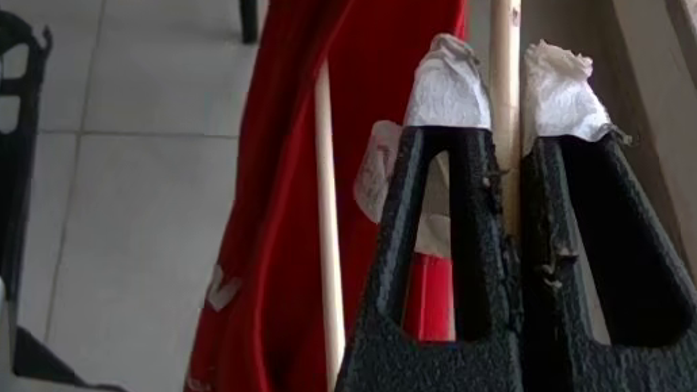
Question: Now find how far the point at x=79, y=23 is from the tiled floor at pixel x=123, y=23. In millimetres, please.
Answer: I get 69 millimetres.

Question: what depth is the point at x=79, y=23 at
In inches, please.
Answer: I'd estimate 56.2 inches.

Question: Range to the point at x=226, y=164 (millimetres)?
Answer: 1312 millimetres.

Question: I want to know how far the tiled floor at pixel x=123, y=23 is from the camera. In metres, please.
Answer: Somewhere near 1.440 metres.

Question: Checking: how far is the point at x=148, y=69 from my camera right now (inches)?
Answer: I'd say 54.8 inches.

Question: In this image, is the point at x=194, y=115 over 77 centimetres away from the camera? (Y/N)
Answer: Y

